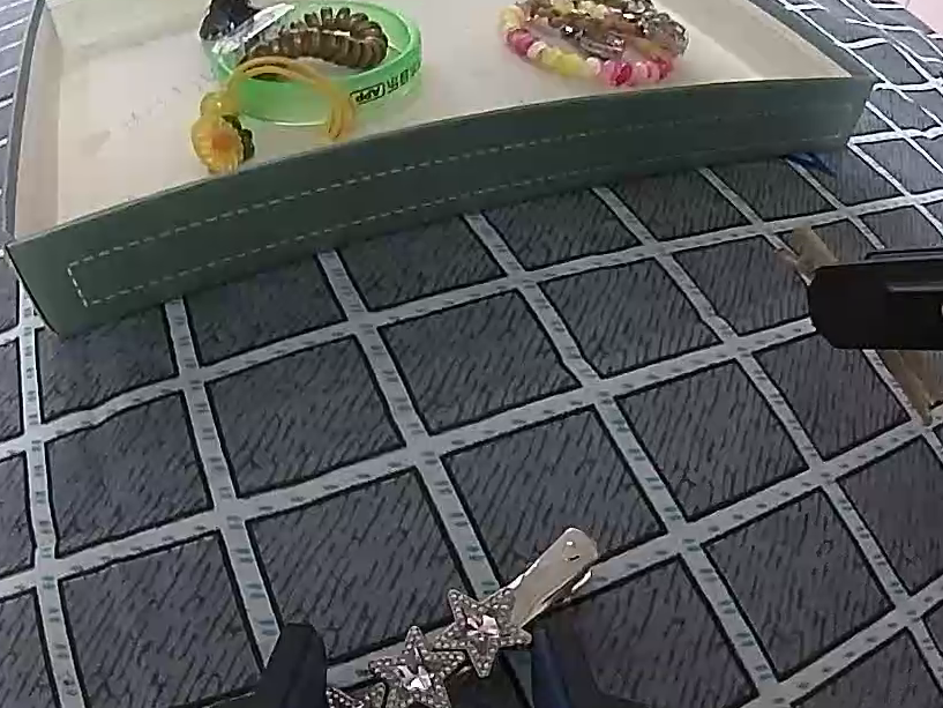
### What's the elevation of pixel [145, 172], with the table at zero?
0.0 cm

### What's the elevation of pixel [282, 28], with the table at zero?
1.8 cm

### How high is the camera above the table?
13.0 cm

